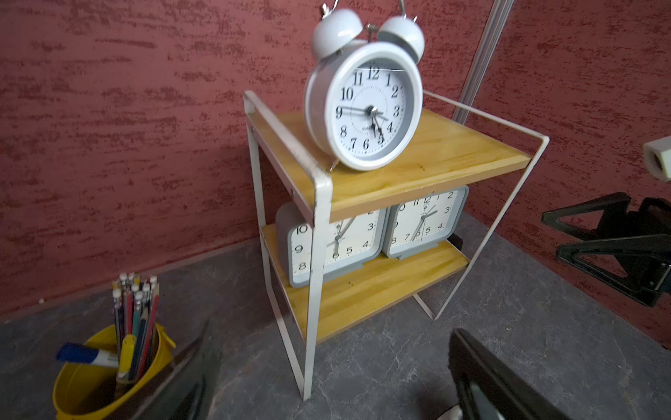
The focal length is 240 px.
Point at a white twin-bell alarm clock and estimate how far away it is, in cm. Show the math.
Position in the image: (362, 101)
Edge pixels: (306, 83), (421, 87)
Apparent span = √((421 − 306)² + (87 − 83)²) = 115 px
True span ≈ 8.4 cm
Depth = focal length × true span ÷ apparent span = 240 × 8.4 ÷ 115 = 17.5 cm
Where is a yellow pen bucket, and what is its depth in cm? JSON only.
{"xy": [85, 382], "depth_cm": 27.5}
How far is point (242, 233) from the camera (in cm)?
59.7
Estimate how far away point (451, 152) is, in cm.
26.7
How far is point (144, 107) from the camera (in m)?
0.366
